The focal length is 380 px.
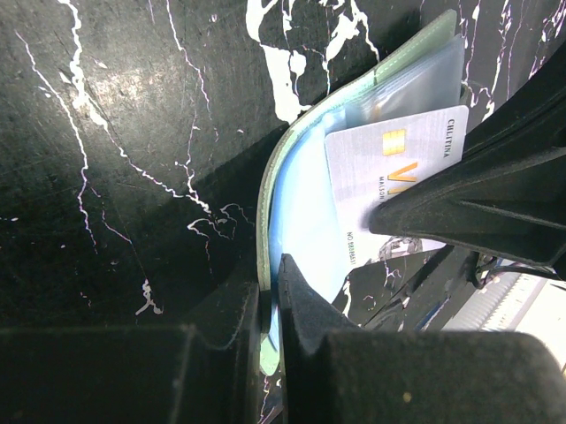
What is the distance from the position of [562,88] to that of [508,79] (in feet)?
0.515

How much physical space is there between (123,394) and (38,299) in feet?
0.275

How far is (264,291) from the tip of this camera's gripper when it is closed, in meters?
0.033

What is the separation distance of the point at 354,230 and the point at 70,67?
13.6 centimetres

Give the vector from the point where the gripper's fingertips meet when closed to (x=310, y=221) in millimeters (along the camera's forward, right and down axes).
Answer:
(11, 17, -15)

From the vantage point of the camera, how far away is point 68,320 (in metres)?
0.104

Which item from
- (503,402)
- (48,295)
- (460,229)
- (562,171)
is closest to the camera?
(503,402)

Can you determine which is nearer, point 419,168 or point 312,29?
point 312,29

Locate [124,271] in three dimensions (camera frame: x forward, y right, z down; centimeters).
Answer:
(11.1, -4.7, 1.8)

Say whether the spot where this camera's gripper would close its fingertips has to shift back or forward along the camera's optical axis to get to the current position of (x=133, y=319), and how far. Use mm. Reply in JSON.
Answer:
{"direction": "back", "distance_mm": 29}

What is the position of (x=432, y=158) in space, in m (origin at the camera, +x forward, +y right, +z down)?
(0.158, 0.061, -0.022)

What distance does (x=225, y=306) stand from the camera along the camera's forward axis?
8.9 cm

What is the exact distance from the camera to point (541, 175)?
0.153m

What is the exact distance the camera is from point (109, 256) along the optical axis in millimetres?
106

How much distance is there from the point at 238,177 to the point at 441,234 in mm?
103

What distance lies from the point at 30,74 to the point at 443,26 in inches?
6.24

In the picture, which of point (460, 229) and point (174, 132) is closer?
point (174, 132)

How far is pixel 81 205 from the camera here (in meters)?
0.095

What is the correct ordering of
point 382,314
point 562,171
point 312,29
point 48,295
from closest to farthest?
point 48,295 → point 312,29 → point 562,171 → point 382,314

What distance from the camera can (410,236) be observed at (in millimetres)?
181

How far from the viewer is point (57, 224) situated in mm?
93

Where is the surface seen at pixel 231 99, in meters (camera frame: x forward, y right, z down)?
(0.115, -0.016, -0.034)

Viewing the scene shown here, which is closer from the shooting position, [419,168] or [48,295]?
[48,295]

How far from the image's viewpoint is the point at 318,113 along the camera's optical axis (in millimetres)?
143

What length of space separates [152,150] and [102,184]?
0.016 metres

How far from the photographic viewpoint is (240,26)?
108 mm

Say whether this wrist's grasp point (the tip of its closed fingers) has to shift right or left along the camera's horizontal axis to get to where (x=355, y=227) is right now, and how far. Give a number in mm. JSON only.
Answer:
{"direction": "right", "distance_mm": 40}
